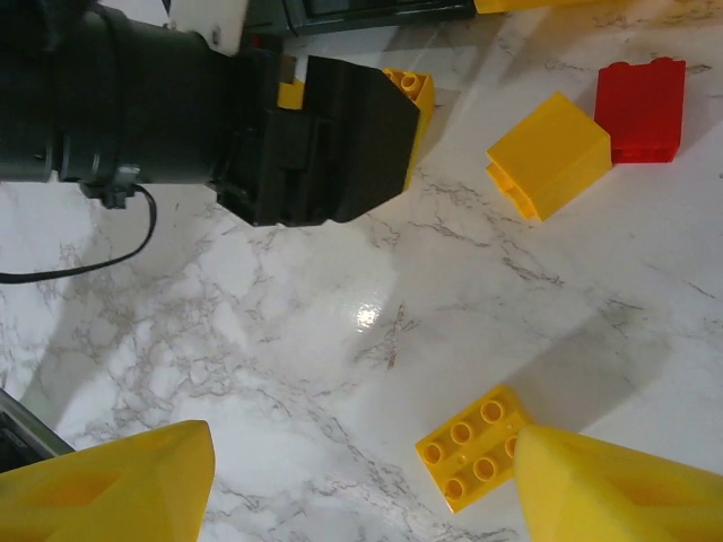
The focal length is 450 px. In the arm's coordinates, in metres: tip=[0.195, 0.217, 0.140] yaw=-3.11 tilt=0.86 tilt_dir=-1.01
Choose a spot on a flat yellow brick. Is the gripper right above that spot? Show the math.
Flat yellow brick: at (475, 446)
Where the gripper would land: (496, 427)
Gap right in the picture ~ -0.010 m
Gap up in the picture ~ -0.008 m
Picture right, in the arm's axes = (cos(yaw), sin(yaw)) = (cos(-3.11), sin(-3.11)) = (-1.000, -0.032)
Picture up, in the arm's axes = (-sin(yaw), cos(yaw)) = (0.032, -1.000)
Move = gap right * picture right + gap up * picture up = -0.010 * (-1.000, -0.032) + (-0.008) * (0.032, -1.000) = (0.010, 0.008) m
Goal = tip + move = (0.195, 0.217) + (0.010, 0.008) = (0.205, 0.225) m
Distance to move = sqrt(0.010**2 + 0.008**2) = 0.013 m
Lined up (within 0.02 m)? 0.013 < 0.02, so yes
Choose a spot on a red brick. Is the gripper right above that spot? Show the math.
Red brick: at (641, 110)
Where the gripper would land: (496, 427)
Gap right in the picture ~ 0.069 m
Gap up in the picture ~ 0.126 m
Picture right, in the arm's axes = (cos(yaw), sin(yaw)) = (cos(-3.11), sin(-3.11)) = (-1.000, -0.032)
Picture up, in the arm's axes = (-sin(yaw), cos(yaw)) = (0.032, -1.000)
Move = gap right * picture right + gap up * picture up = 0.069 * (-1.000, -0.032) + 0.126 * (0.032, -1.000) = (-0.065, -0.128) m
Goal = tip + move = (0.195, 0.217) + (-0.065, -0.128) = (0.130, 0.089) m
Distance to move = sqrt((-0.065)**2 + (-0.128)**2) = 0.144 m
Lined up (within 0.02 m)? 0.144 >= 0.02, so no
